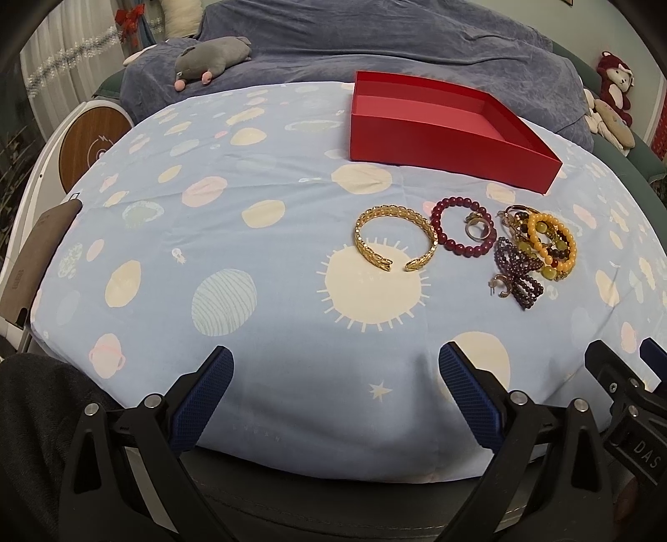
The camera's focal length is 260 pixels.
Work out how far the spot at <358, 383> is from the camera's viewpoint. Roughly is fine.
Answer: It's roughly 12 centimetres from the lens.
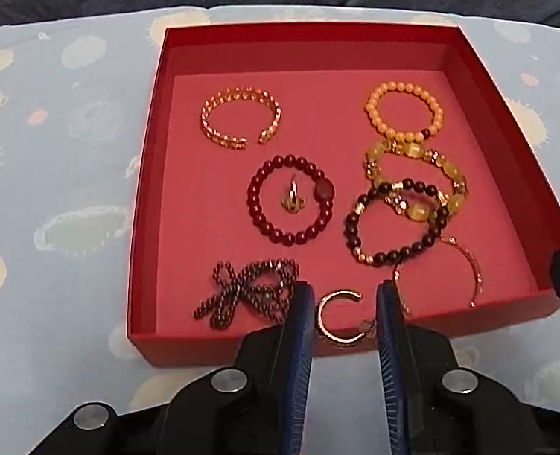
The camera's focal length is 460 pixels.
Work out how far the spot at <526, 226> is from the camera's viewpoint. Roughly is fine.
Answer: It's roughly 27 centimetres from the lens.
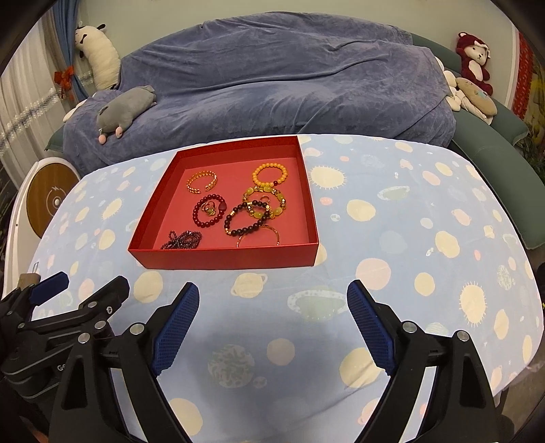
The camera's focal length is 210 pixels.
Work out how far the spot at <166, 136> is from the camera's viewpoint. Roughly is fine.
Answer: It's roughly 81 centimetres from the lens.
